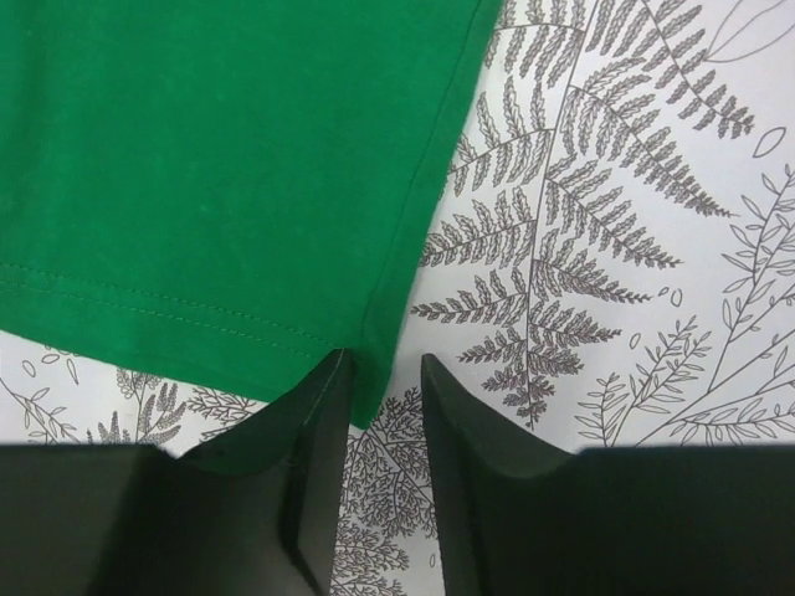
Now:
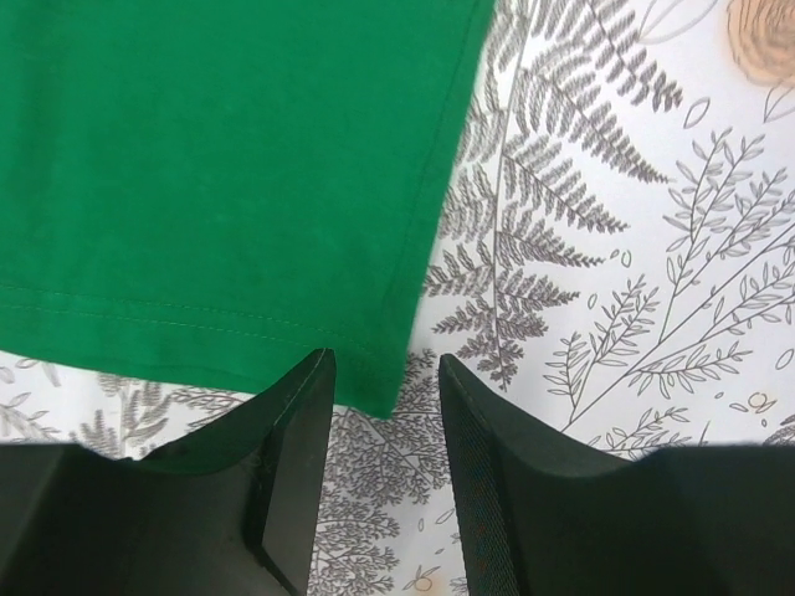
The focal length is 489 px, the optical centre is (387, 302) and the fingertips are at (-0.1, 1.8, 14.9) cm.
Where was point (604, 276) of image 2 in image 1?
[650, 314]
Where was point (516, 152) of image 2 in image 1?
[560, 175]
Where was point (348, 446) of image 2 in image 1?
[361, 471]
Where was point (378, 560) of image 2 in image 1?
[385, 592]
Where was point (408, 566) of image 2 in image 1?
out of view
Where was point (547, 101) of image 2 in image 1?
[598, 121]
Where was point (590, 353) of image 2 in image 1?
[629, 396]
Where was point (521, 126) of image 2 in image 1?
[567, 147]
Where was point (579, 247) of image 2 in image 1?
[624, 282]
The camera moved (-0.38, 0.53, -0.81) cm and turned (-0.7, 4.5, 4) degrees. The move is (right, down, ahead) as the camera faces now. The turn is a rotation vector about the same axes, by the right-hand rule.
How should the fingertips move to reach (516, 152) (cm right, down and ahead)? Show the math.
Match in image 1: (560, 175)
Lens distortion: small
Corrected for the turn = (560, 175) rotated by (0.7, -4.5, -4) degrees = (509, 161)
Parallax in y = 161 - 152 = 9 px, too small to triangulate
Depth by eye ≈ 14.5 cm
Right of the camera = (x - centre x) × depth / focal length = (516 - 387) × 14.5 / 489 = 3.8 cm
Down from the camera = (y - centre y) × depth / focal length = (152 - 302) × 14.5 / 489 = -4.4 cm
From the fingertips = (right, down, depth) - fingertips = (3.8, -4.4, 14.5) - (-0.1, 1.8, 14.9) = (3.9, -6.2, -0.4) cm
Would closing now pinch that exact spot? no
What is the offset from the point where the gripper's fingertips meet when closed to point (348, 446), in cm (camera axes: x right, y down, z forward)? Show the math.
Match in image 1: (361, 471)
Lens distortion: small
Corrected for the turn = (361, 471) rotated by (0.7, -4.5, -4) degrees = (334, 468)
Parallax in y = 468 - 446 = 22 px
Pixels from centre = 468 - 302 = 166 px
Depth = (focal length × move down - pixels from centre × move ahead) / parallax = (489 × 0.53 - 166 × (-0.81)) / 22 = (259.17 - (-134.46)) / 22 = 393.63 / 22 = 17.9 cm
Right of the camera = (x - centre x) × depth / focal length = (348 - 387) × 17.9 / 489 = -1.4 cm
Down from the camera = (y - centre y) × depth / focal length = (446 - 302) × 17.9 / 489 = 5.3 cm
From the fingertips = (right, down, depth) - fingertips = (-1.4, 5.3, 17.9) - (-0.1, 1.8, 14.9) = (-1.3, 3.5, 3.0) cm
Would closing now pinch that exact spot? no
